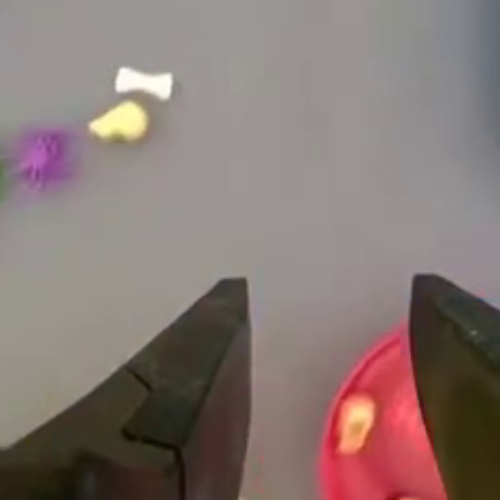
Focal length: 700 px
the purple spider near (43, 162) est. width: 24 mm
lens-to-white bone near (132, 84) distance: 308 mm
